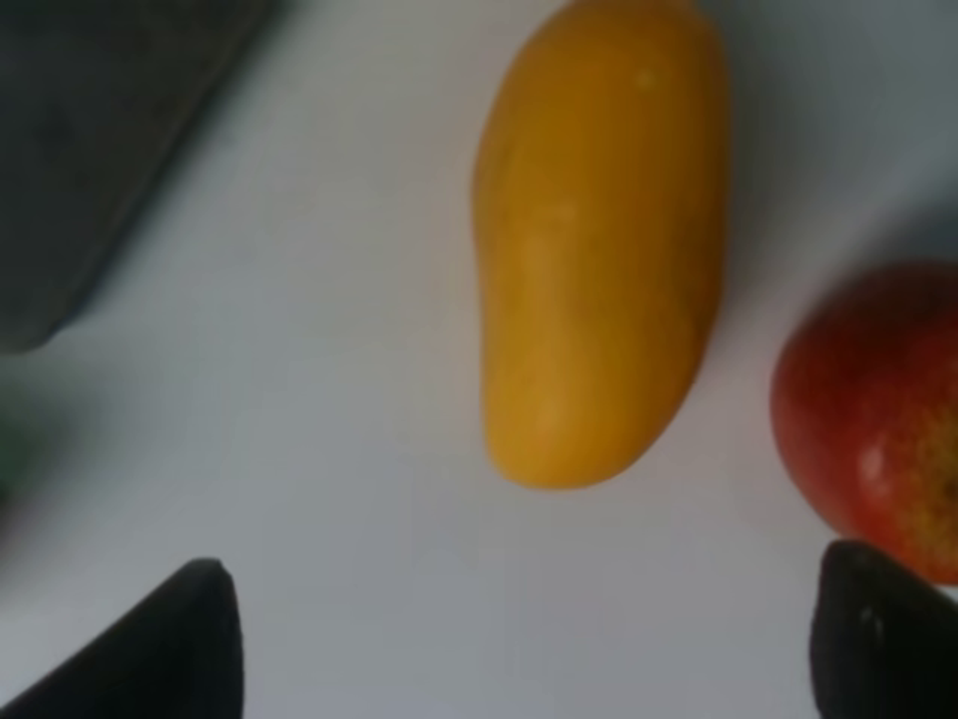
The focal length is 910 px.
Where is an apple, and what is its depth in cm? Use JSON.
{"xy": [877, 421], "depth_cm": 22.9}
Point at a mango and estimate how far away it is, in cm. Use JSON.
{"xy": [602, 240], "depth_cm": 21.2}
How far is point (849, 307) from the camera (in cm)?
26.0
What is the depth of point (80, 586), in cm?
25.9
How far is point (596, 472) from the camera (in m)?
0.23
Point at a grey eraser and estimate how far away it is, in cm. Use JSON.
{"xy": [89, 134], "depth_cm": 22.2}
